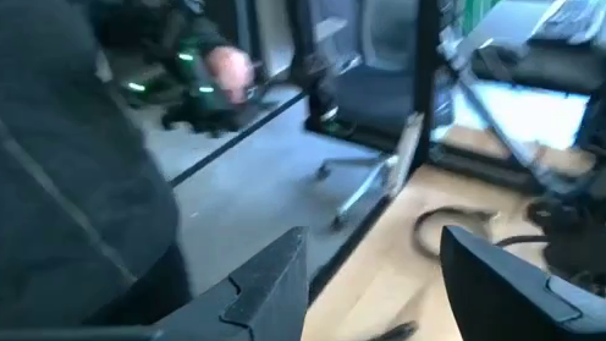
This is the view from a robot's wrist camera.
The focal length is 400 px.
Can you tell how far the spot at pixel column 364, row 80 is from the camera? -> approx. 71.0 in
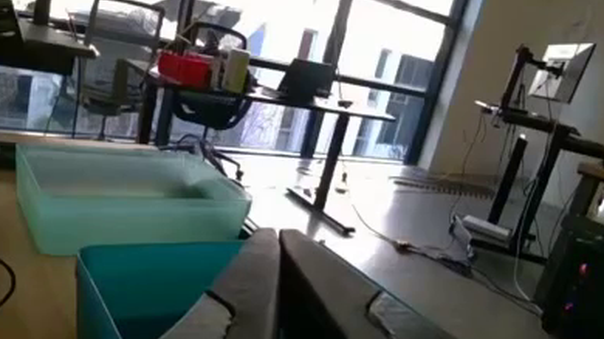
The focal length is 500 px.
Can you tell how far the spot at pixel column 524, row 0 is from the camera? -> approx. 205.2 in
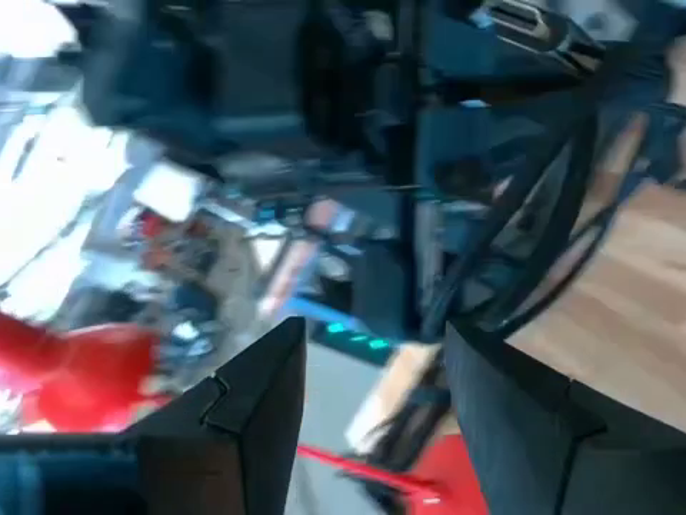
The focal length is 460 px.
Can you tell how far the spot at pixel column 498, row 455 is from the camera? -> approx. 3.1 in
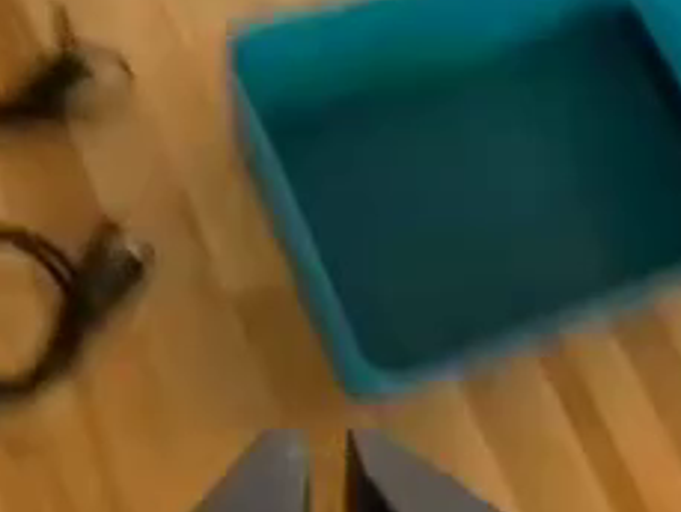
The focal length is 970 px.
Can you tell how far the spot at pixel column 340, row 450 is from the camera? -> approx. 18.0 in
